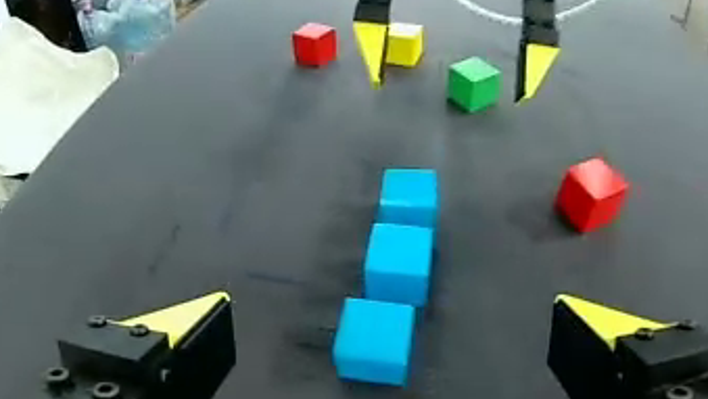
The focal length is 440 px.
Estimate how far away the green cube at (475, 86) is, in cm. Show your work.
Actual span ≈ 4.5 cm
Endpoints: (475, 57), (475, 111)
Span in pixels = 111 - 57 = 54 px
Distance from the camera = focal length · actual span / span in pixels = 440 · 4.5 / 54 = 36.7 cm
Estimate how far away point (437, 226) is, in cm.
26.1
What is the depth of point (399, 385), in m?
0.183
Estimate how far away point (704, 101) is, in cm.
36.8
